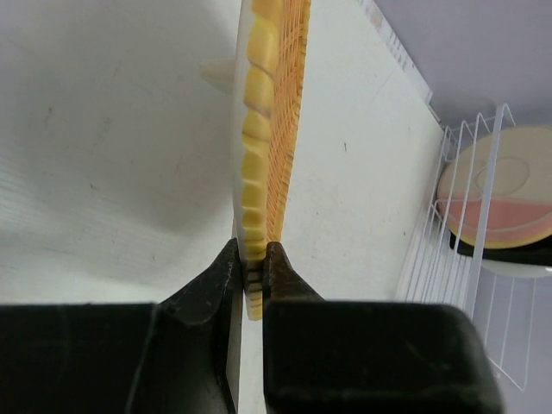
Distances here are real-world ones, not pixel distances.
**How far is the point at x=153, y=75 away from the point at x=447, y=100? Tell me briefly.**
About 556mm apart.

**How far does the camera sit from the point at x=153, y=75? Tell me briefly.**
Looks like 239mm.

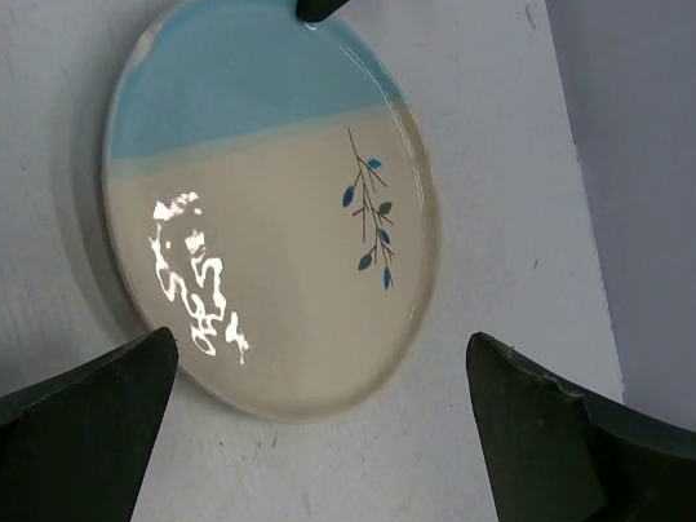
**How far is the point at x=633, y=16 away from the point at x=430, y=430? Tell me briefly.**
About 514mm apart.

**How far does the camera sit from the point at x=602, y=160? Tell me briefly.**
Looks like 617mm.

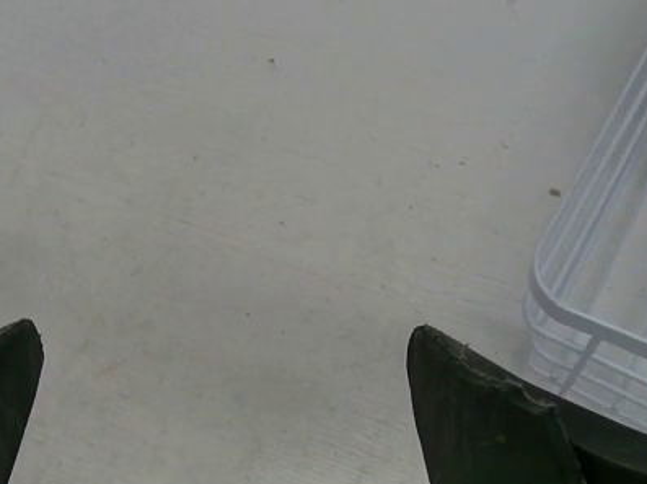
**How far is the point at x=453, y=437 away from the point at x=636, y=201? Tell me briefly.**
About 317mm apart.

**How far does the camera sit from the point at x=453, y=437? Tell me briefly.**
Looks like 121mm.

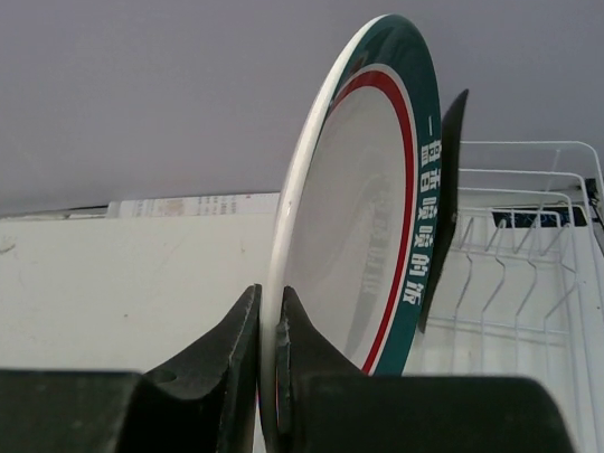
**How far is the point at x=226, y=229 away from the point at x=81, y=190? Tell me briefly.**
About 262mm apart.

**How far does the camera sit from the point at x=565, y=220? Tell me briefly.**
Looks like 573mm.

